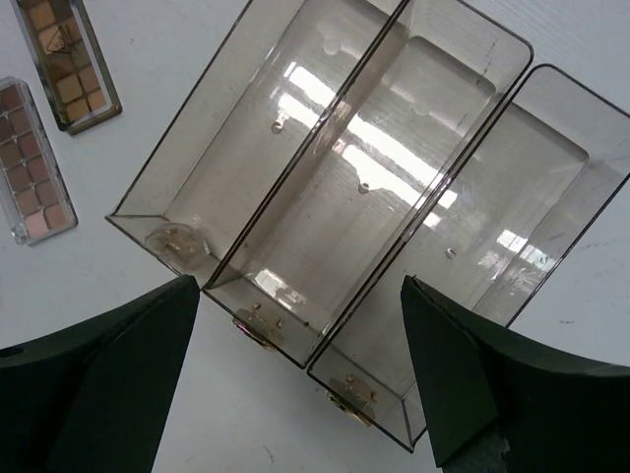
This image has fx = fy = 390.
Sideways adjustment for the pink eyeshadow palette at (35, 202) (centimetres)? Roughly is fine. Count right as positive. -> -23
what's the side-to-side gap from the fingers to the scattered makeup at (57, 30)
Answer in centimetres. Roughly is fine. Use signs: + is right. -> -20
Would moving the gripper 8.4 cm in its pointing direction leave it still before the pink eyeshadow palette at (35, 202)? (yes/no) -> yes
